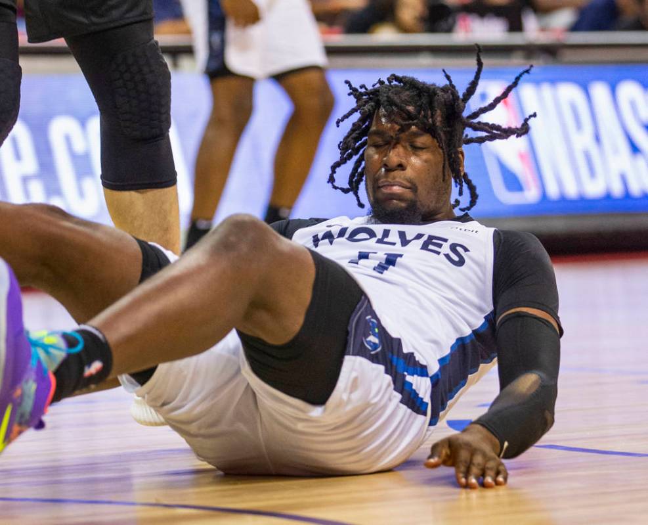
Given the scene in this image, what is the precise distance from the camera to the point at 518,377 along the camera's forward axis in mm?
3719

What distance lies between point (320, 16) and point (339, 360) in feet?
49.1

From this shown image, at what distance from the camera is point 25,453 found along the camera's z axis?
4570 millimetres

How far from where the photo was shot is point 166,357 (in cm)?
320

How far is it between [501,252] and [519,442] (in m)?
0.72

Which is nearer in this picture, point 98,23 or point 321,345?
point 321,345

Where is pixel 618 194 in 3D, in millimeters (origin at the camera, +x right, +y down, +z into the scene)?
(1811, -416, 13984)

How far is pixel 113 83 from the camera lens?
16.6ft

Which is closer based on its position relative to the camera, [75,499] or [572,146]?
[75,499]

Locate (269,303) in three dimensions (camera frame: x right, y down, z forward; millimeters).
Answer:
(-81, 60, 3357)

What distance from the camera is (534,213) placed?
531 inches

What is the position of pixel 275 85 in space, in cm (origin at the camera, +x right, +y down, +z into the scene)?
(-27, -98, 1262)

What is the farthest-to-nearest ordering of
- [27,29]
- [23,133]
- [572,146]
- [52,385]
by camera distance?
[572,146] > [23,133] > [27,29] > [52,385]

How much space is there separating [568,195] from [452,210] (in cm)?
910

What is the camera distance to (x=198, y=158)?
30.6 ft

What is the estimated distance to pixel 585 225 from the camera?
45.8 feet

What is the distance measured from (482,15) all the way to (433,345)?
12.3m

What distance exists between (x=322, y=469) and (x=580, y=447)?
2.02 feet

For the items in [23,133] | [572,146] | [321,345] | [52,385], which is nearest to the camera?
[52,385]

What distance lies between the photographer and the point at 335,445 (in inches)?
145

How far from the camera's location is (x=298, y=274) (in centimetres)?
342

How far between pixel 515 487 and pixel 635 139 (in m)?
10.8

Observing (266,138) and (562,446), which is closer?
(562,446)
